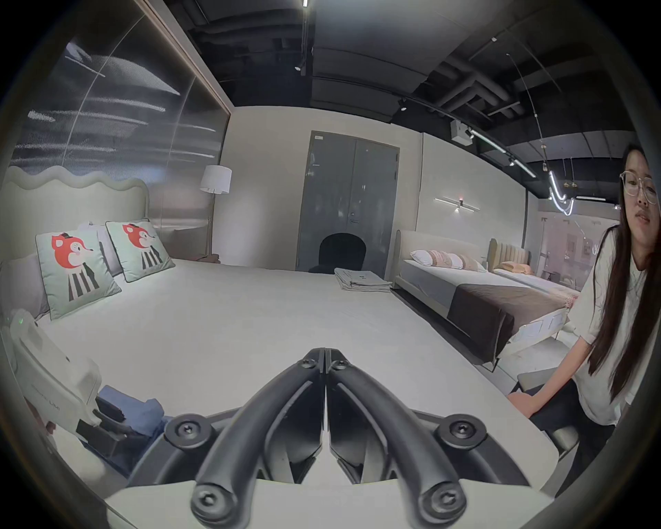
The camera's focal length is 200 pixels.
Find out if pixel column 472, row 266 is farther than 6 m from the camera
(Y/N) N
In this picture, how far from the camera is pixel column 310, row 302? Close to 0.85 m.
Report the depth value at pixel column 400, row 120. 2.68 m, roughly.
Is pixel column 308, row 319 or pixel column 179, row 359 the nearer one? Should be pixel column 179, row 359.
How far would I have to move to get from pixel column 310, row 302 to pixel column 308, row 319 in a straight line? It comes to 0.17 m.
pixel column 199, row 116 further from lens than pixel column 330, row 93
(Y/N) N
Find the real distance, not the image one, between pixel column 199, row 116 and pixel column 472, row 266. ~4.47 m
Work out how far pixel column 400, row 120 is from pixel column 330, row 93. Close to 1.38 m.
